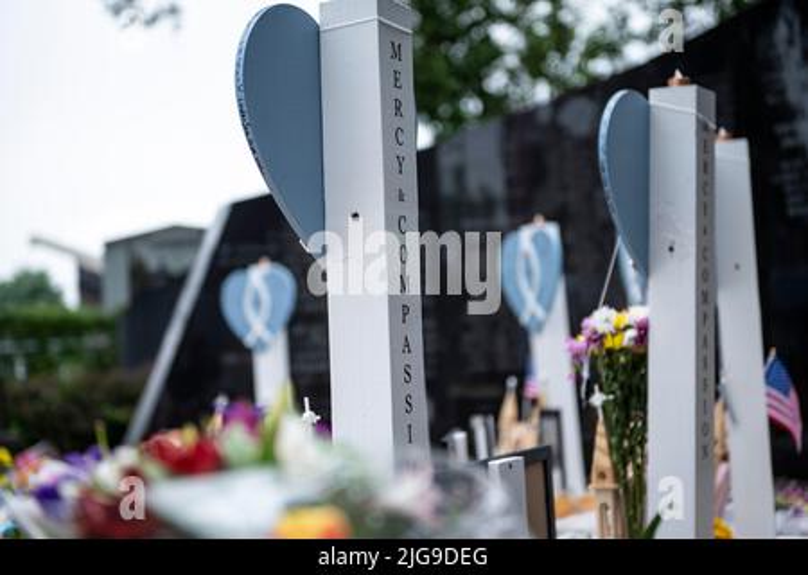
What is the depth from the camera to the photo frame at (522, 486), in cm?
280.9
